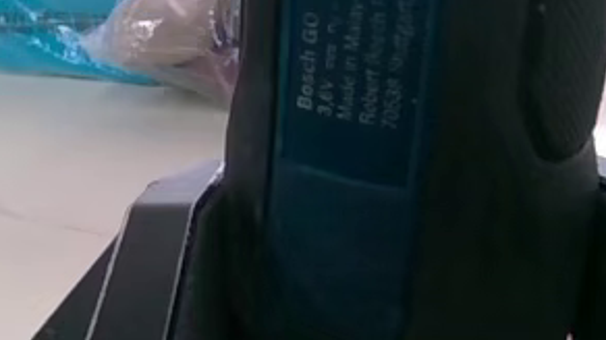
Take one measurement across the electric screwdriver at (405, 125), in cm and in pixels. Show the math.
Physical size ≈ 3.2 cm
Endpoints: (232, 114), (590, 137)
Apparent size = √((590 − 232)² + (137 − 114)²) = 359 px
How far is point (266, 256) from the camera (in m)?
0.076
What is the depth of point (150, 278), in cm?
7.0
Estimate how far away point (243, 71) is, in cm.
7.4
